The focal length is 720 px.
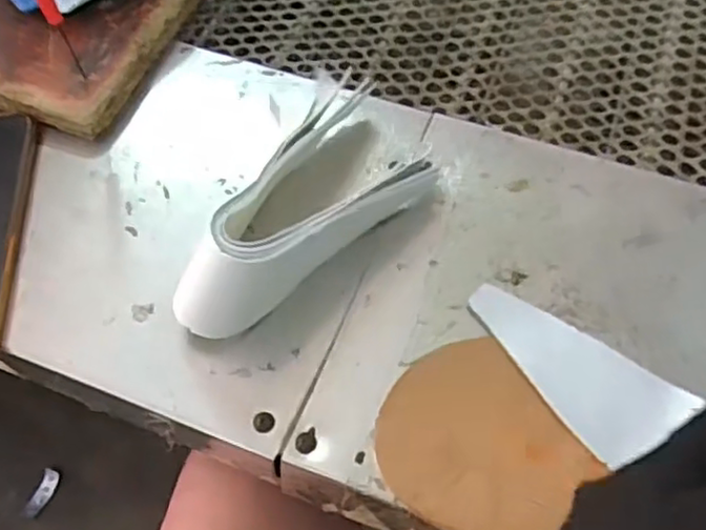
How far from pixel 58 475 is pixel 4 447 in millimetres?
97

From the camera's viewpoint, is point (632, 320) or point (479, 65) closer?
point (632, 320)

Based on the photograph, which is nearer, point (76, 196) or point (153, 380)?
point (153, 380)

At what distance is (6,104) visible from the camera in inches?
17.06

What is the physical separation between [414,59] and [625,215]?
0.190m

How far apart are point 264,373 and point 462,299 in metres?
0.111

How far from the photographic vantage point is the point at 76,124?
422mm

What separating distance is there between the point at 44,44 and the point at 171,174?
128mm

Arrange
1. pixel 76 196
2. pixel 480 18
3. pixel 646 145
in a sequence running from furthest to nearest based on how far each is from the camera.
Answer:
pixel 480 18
pixel 646 145
pixel 76 196

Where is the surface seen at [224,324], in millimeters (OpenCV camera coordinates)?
(-64, 29, 352)

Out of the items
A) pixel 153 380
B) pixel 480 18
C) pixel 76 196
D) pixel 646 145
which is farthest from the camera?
pixel 480 18

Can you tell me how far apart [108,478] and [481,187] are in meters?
0.830

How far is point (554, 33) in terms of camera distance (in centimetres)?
52.3

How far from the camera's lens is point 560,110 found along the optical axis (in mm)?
482

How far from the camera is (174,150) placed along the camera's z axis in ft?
1.413

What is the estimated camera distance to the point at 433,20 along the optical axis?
1.744 feet

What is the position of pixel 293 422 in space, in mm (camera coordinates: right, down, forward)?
(-29, 76, 345)

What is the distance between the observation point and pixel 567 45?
0.516 meters

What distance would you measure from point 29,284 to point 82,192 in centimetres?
6.3

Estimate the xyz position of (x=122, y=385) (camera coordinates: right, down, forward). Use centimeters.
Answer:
(-11.5, 6.0, 35.3)

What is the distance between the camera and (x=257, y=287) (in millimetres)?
352

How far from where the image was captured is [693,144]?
465 millimetres

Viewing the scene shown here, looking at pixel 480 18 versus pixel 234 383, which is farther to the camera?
pixel 480 18
